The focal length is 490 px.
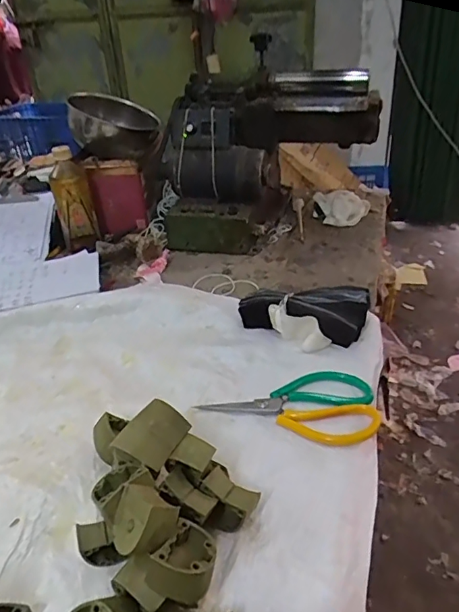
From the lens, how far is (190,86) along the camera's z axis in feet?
2.943

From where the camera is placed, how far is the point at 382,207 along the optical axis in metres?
0.952

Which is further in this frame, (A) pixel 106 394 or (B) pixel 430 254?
(B) pixel 430 254

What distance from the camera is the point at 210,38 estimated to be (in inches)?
87.00

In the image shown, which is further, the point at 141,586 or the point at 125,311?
the point at 125,311

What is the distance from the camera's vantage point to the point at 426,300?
1893 mm

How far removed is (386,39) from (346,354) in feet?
4.895

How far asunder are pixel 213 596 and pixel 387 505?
36.91 inches

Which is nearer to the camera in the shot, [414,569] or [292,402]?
[292,402]

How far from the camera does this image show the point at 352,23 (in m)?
1.702

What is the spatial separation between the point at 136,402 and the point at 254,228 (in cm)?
42.6

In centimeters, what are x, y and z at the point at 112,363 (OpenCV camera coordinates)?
(-14.6, 7.1, 60.7)

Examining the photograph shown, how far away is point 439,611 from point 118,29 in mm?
2616

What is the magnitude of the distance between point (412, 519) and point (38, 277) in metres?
0.984

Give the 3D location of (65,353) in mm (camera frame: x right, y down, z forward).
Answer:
(-211, 61, 627)

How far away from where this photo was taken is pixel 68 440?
0.503 m

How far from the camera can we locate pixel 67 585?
1.271ft

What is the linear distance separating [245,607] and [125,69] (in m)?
2.652

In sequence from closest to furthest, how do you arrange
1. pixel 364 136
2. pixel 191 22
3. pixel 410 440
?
pixel 364 136, pixel 410 440, pixel 191 22

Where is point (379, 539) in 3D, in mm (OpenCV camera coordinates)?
(354, 550, 1147)

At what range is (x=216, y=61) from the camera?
2.238 meters

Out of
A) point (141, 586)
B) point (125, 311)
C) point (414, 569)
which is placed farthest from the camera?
point (414, 569)

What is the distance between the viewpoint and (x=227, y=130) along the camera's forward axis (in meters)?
0.792
